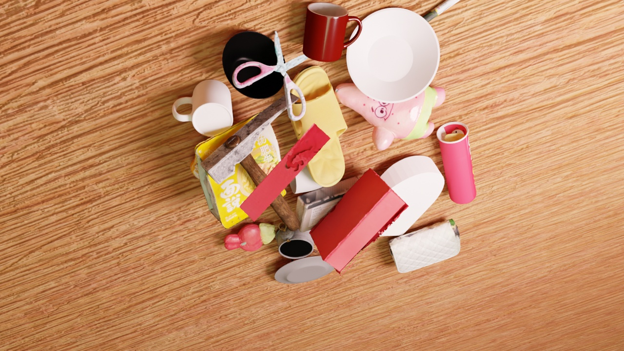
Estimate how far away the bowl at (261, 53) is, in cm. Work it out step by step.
Edges: (251, 31), (252, 98)
True span across the view ~ 12.4 cm
Span in pixels = sqrt((252 - 251)**2 + (98 - 31)**2) = 67 px
Focal length ~ 450 px
Depth = focal length * true span / span in pixels = 450 * 12.4 / 67 = 83.3 cm
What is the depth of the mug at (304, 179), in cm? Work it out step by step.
Edges: (292, 191), (311, 176)
True span across the view ~ 5.7 cm
Span in pixels = sqrt((311 - 292)**2 + (191 - 176)**2) = 24 px
Depth = focal length * true span / span in pixels = 450 * 5.7 / 24 = 106.9 cm
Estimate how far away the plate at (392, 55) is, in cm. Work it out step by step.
Edges: (392, 7), (392, 103)
True span across the view ~ 18.4 cm
Span in pixels = 103 - 7 = 96 px
Depth = focal length * true span / span in pixels = 450 * 18.4 / 96 = 86.2 cm
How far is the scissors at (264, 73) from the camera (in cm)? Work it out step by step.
Edges: (238, 65), (301, 118)
True span across the view ~ 14.9 cm
Span in pixels = sqrt((301 - 238)**2 + (118 - 65)**2) = 82 px
Depth = focal length * true span / span in pixels = 450 * 14.9 / 82 = 81.8 cm
